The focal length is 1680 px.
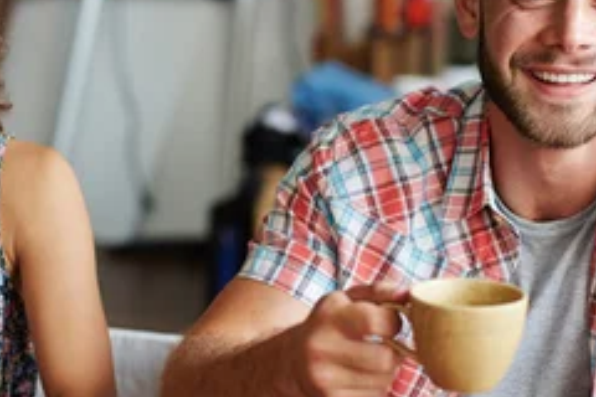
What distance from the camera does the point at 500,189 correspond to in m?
1.89

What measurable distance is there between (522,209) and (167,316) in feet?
9.76

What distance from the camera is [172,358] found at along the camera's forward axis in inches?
69.5

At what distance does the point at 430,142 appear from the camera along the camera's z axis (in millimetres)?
1934

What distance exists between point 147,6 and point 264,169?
1456 millimetres

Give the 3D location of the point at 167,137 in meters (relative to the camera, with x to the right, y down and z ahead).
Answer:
(-0.43, -0.20, 5.55)

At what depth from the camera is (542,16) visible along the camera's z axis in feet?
5.96

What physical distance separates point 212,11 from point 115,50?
0.35 meters

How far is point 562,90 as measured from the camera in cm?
180

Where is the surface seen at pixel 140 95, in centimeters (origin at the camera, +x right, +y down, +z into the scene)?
(-52, -34, 551)

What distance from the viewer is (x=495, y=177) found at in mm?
1897

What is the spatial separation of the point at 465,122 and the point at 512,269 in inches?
7.1

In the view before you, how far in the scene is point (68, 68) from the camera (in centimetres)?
532

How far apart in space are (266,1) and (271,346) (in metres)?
3.97

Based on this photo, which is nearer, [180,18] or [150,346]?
[150,346]

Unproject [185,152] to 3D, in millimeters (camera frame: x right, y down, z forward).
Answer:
(-374, -152, 5548)

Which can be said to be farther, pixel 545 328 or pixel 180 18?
pixel 180 18

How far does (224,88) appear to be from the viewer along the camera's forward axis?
5449 mm

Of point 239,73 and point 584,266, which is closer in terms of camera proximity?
point 584,266

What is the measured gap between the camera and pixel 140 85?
5.50 metres

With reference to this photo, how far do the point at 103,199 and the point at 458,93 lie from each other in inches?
146
